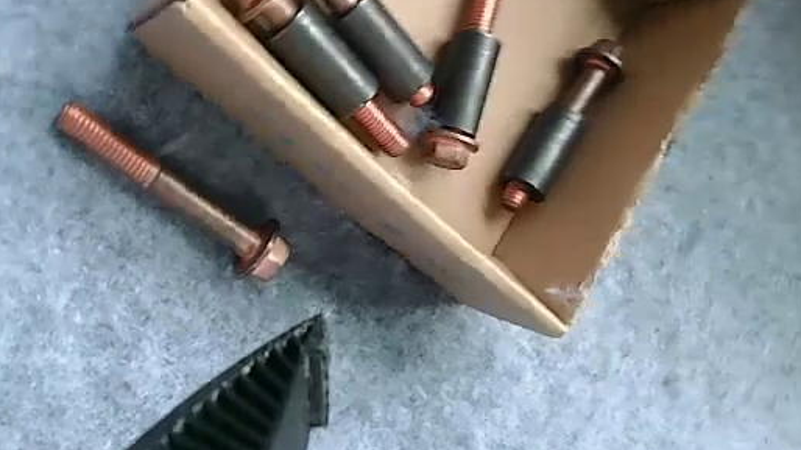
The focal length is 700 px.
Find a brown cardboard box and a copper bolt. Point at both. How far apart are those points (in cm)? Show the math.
Brown cardboard box: at (407, 225), depth ≈ 19.8 cm
Copper bolt: at (165, 186), depth ≈ 19.8 cm
Difference across the image ≈ 6.9 cm
Depth difference = 19.8 − 19.8 = 0.0 cm
Distance = √(difference across the image² + depth difference²) = √(6.9² + 0.0²) = 6.9 cm
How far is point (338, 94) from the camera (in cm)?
21.1
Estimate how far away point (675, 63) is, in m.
0.255
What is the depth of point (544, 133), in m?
0.258
